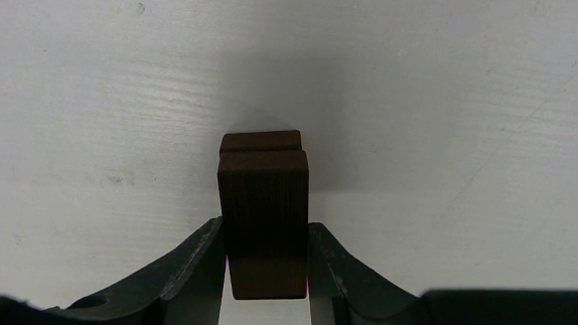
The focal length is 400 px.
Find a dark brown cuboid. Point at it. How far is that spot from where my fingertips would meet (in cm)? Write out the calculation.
Where the fingertips would meet: at (267, 229), depth: about 14.9 cm
Dark brown cuboid: at (262, 175), depth: about 12.7 cm
Forward = object depth - fingertip depth = 12.7 - 14.9 = -2.2 cm
Right of the fingertips: about -0.1 cm
Down from the fingertips: about -2.0 cm
Straight-line distance = sqrt(forward^2 + right^2 + down^2) = sqrt((-2.2)^2 + (-0.1)^2 + (-2.0)^2) = 3.0 cm
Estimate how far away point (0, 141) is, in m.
0.152
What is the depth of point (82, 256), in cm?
18.3
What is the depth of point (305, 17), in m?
0.129
